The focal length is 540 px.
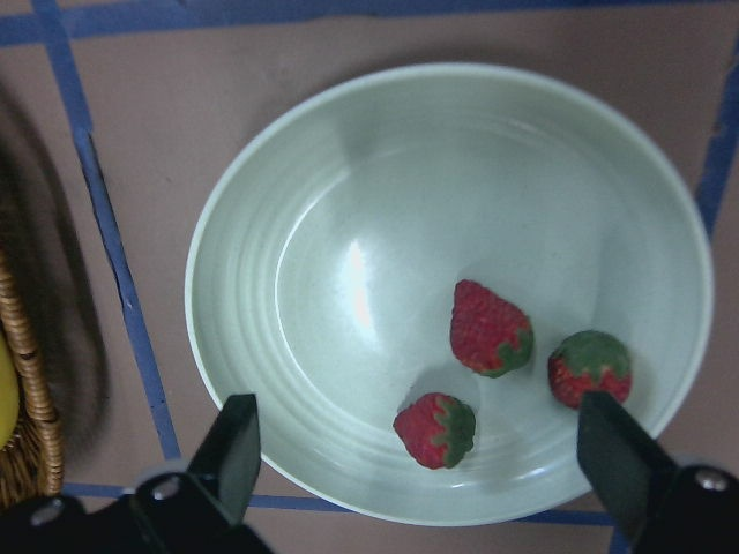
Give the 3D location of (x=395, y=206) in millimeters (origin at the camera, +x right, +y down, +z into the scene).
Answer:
(6, -26, 203)

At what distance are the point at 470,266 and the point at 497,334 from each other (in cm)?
3.0

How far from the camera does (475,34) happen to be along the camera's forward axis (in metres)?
0.18

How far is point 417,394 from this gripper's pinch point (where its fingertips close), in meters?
0.08

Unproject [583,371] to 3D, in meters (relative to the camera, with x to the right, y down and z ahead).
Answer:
(0.076, 0.036, 0.201)

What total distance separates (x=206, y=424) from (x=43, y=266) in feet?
0.35

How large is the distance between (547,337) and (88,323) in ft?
0.68

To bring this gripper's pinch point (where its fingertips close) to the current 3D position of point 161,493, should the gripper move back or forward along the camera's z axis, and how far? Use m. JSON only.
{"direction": "back", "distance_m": 0.063}

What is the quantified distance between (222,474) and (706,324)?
173 mm

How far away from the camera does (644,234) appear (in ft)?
0.62

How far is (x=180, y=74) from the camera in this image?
194 millimetres

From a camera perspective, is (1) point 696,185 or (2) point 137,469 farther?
(2) point 137,469

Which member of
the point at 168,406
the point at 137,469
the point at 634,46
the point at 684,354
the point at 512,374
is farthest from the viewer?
the point at 137,469

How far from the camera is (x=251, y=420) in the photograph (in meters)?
0.13

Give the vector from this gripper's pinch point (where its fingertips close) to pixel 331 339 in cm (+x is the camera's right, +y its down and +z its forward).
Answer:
(-3.2, -1.1, 7.3)

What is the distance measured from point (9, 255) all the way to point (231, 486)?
0.18 m

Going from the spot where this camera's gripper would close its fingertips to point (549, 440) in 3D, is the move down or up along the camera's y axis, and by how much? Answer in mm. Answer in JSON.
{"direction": "down", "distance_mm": 34}

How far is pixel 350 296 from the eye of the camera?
0.22 m

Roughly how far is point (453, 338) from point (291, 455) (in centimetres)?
9.6

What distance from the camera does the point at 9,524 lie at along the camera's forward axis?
0.09m

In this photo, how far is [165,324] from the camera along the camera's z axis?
246mm

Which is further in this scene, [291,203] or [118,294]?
[118,294]

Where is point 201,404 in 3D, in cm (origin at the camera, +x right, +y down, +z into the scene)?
(-8.7, 6.4, 26.6)

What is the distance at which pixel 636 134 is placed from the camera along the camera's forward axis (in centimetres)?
16.5

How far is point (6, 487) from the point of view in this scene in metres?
0.28

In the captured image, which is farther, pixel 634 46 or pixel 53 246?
pixel 53 246

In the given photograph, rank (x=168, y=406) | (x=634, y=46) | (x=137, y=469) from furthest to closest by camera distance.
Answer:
(x=137, y=469) → (x=168, y=406) → (x=634, y=46)
